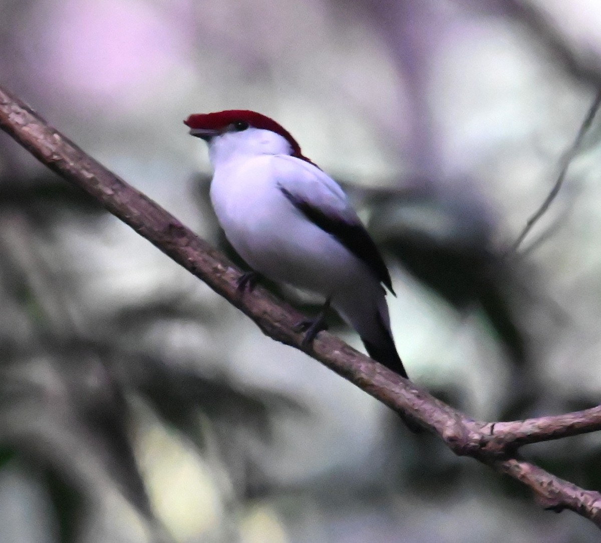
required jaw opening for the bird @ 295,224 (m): 0.051
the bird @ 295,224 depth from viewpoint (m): 0.395
